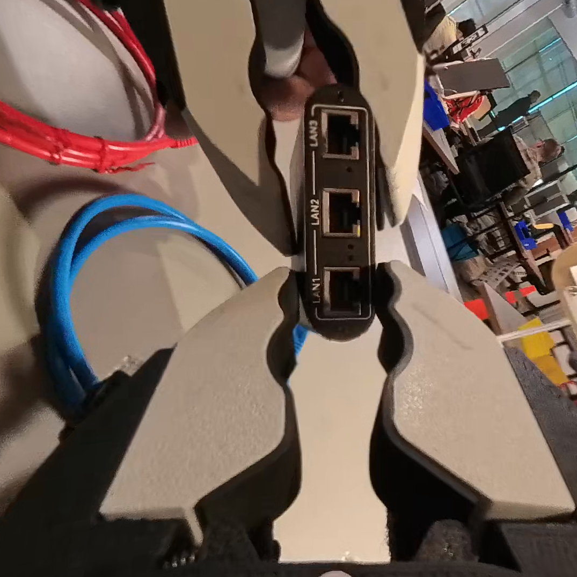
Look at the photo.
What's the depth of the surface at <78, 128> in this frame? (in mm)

242 millimetres

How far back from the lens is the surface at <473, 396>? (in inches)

3.0 inches

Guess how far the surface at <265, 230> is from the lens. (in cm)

14.7 centimetres

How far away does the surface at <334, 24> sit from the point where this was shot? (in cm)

13.9 centimetres

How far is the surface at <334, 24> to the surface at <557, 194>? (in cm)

417.0 centimetres

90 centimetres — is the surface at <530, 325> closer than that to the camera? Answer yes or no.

No

